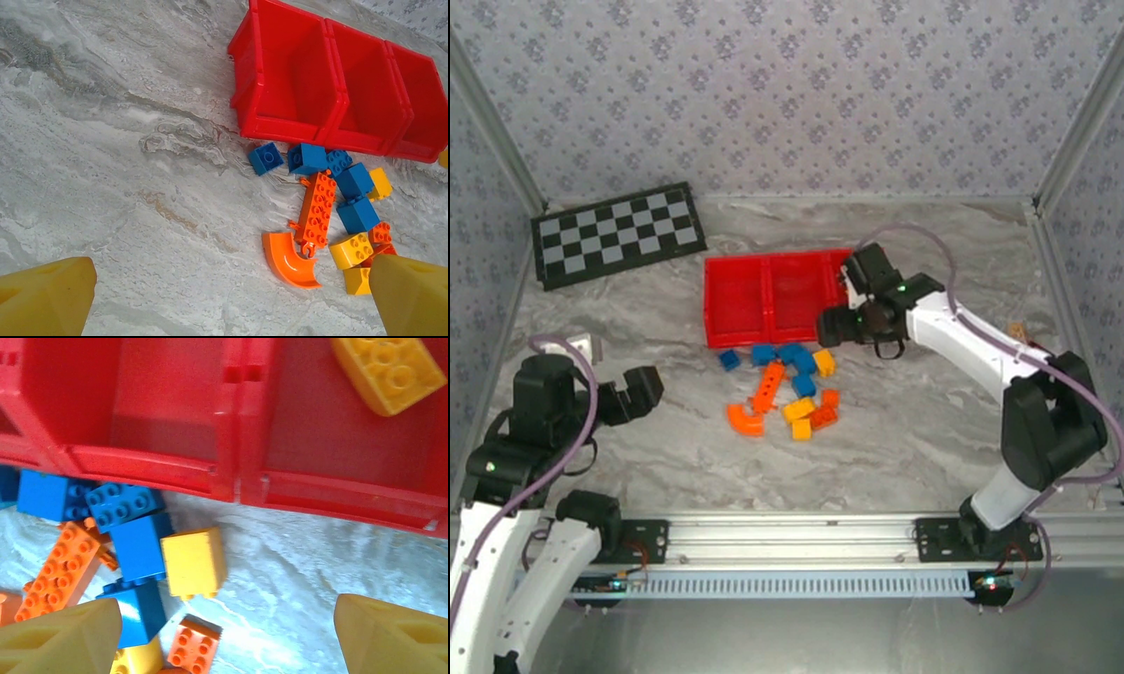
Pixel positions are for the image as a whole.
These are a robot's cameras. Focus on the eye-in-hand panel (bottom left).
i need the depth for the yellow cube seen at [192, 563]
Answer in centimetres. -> approx. 17.2 centimetres
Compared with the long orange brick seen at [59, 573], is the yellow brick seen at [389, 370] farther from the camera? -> no
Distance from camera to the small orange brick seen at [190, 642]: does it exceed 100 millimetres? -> yes
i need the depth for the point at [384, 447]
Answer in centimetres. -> approx. 17.4 centimetres
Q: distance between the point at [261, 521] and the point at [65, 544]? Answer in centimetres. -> approx. 14.7 centimetres
